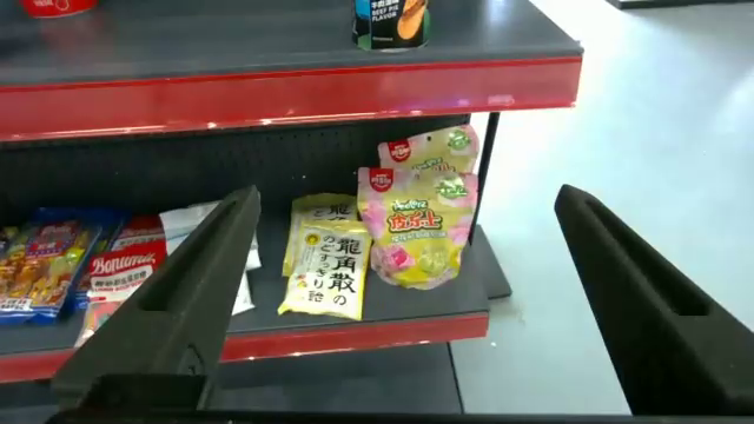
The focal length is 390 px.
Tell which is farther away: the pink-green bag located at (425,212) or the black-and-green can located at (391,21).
It would be the pink-green bag.
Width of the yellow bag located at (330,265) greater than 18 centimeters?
No.
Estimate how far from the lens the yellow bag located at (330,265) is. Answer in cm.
Estimated at 64 centimeters.
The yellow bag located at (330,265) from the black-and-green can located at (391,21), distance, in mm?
The distance is about 433 millimeters.
